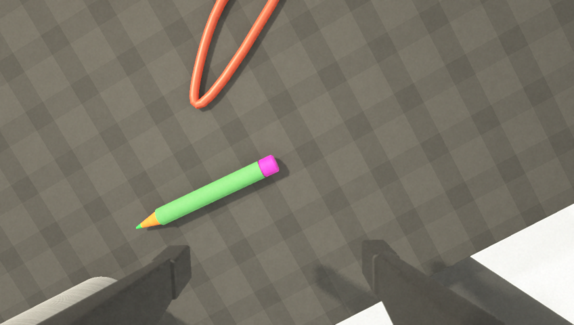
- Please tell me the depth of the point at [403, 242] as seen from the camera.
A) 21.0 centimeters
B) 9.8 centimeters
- A
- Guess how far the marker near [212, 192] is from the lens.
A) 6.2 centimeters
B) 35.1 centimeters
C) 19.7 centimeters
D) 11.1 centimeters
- C
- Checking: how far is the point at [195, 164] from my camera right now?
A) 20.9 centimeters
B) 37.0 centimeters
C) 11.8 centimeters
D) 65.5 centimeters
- A
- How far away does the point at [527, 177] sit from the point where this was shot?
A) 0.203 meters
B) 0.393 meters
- A
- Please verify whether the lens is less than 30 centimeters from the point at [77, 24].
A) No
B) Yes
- B
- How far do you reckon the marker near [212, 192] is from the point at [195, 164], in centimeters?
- 2.8 centimeters
